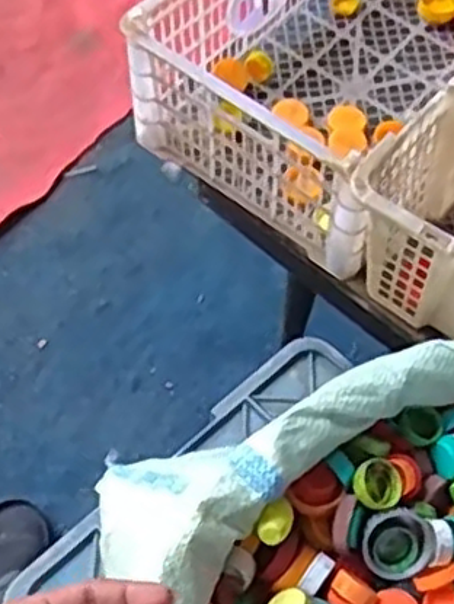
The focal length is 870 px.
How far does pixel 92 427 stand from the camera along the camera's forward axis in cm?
127.7

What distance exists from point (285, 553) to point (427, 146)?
36.4 centimetres

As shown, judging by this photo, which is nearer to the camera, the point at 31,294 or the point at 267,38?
the point at 267,38

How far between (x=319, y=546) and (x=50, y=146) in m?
1.10

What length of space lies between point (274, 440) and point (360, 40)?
592mm

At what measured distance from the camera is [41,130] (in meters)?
1.53

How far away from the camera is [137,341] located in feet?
4.39

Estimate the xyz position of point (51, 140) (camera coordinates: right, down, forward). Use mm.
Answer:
(-303, -279, 1521)

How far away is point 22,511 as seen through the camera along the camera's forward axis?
3.832 feet

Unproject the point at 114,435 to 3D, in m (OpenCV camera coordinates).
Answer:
(-0.164, 0.196, 1.270)

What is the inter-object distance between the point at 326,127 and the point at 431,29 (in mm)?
204

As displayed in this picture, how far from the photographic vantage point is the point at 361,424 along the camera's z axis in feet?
1.87

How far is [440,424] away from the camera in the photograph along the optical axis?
60.1 centimetres

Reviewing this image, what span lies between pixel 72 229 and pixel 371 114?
2.144 ft

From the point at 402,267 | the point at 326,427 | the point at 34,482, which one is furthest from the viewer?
the point at 34,482

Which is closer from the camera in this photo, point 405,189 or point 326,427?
point 326,427

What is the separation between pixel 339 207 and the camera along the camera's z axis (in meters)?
0.75

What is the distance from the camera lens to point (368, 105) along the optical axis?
932 mm

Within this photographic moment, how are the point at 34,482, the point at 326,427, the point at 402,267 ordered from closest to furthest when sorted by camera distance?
the point at 326,427 → the point at 402,267 → the point at 34,482

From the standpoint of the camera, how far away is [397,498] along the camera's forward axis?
568mm

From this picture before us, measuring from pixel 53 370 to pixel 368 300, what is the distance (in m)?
0.64

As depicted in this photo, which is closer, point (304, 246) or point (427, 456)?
point (427, 456)

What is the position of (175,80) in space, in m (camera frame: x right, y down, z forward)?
(-0.051, -0.219, 0.865)
